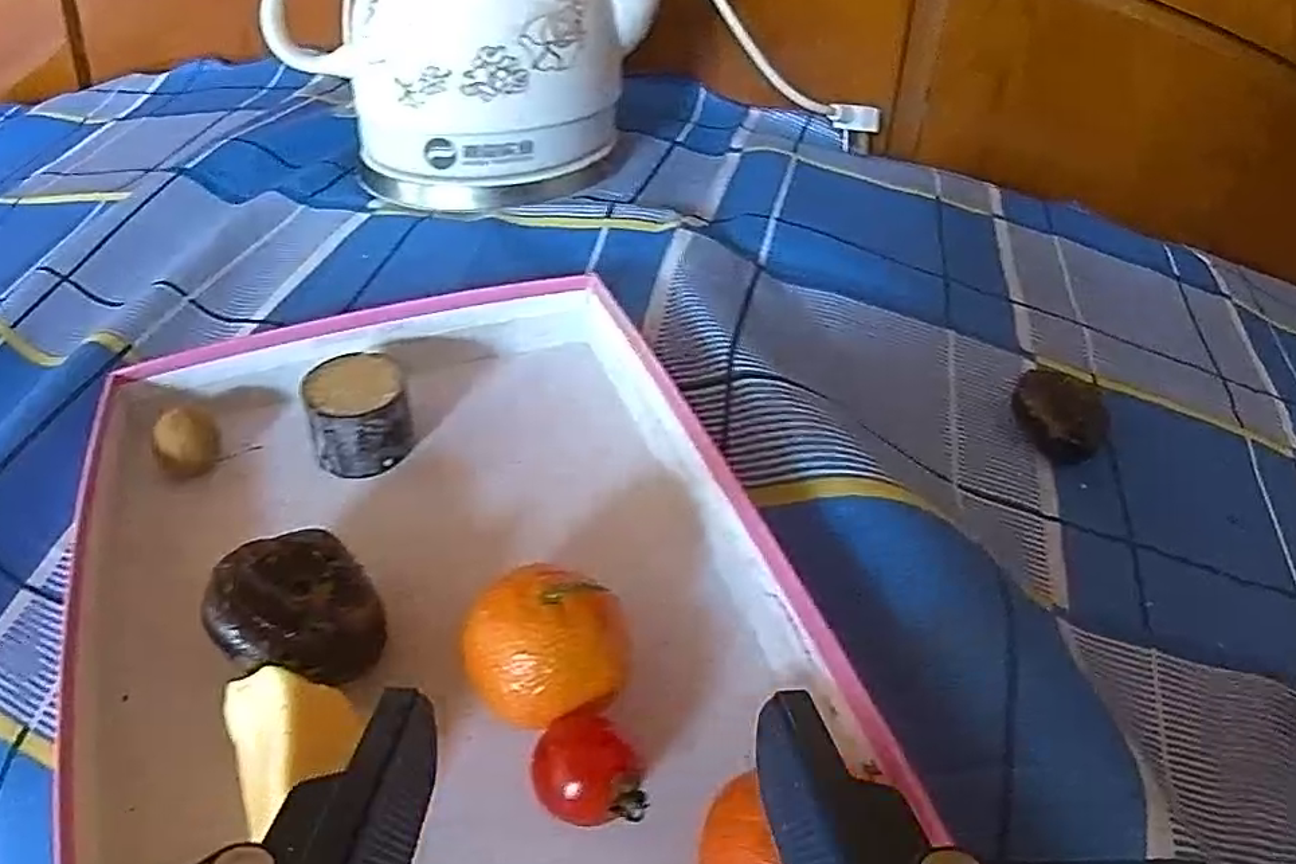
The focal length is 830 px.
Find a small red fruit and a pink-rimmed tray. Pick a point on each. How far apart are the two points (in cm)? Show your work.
Small red fruit: at (586, 767), depth ≈ 17.4 cm
Pink-rimmed tray: at (622, 450), depth ≈ 27.5 cm
Offset across the image ≈ 7.5 cm
Depth offset = 27.5 - 17.4 = 10.1 cm
Straight-line distance = √(offset across the image² + depth offset²) = √(7.5² + 10.1²) = 12.6 cm
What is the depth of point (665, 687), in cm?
21.4
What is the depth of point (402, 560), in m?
0.24
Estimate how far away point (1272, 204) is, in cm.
43.1
